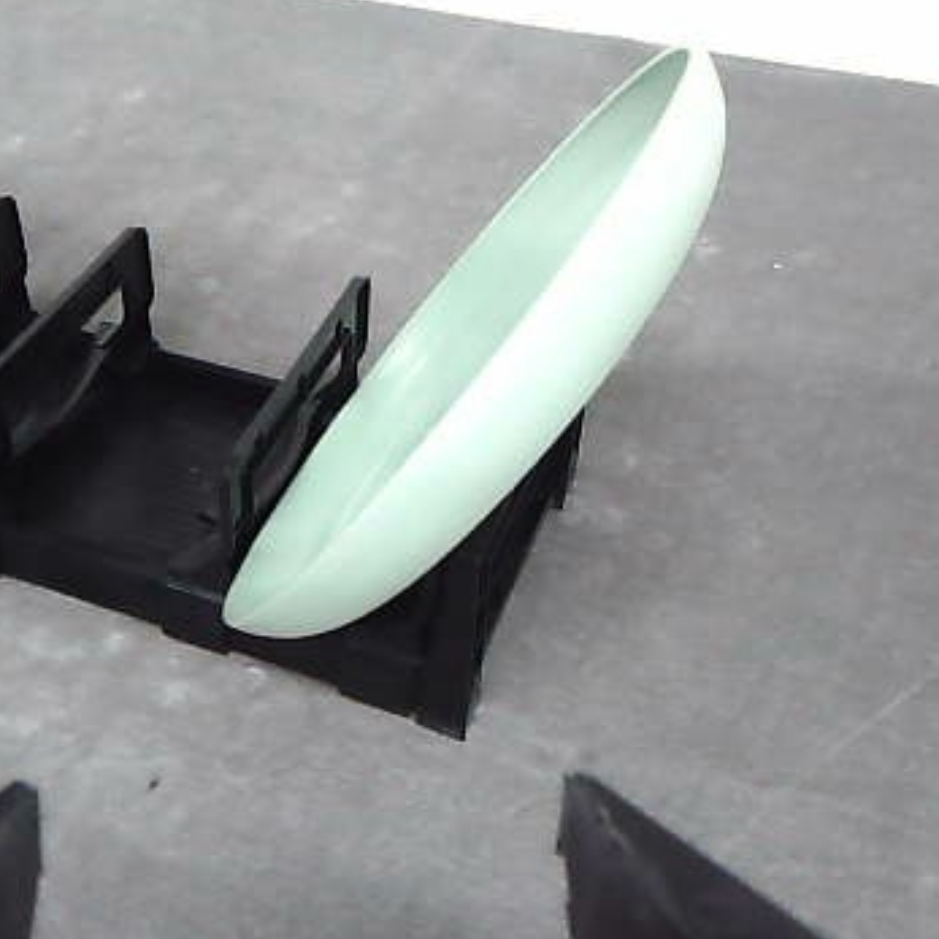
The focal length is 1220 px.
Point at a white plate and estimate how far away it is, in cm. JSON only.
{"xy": [501, 355], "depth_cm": 24.9}
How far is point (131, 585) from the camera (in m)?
0.392
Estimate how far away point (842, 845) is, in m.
0.336
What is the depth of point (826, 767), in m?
0.354
